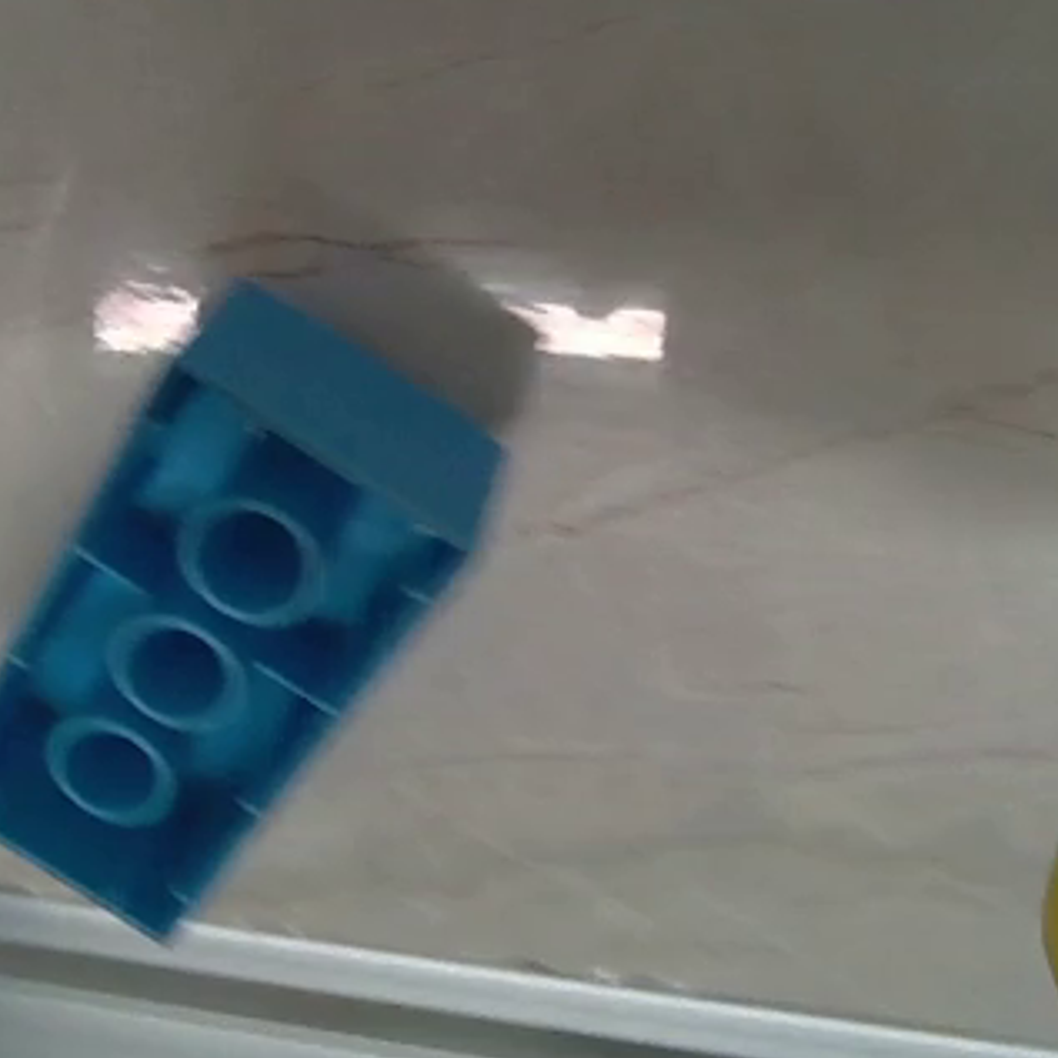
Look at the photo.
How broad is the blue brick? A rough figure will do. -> 3 cm
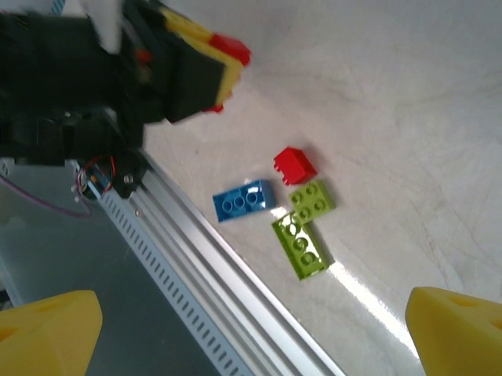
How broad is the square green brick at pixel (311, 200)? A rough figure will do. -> 3 cm
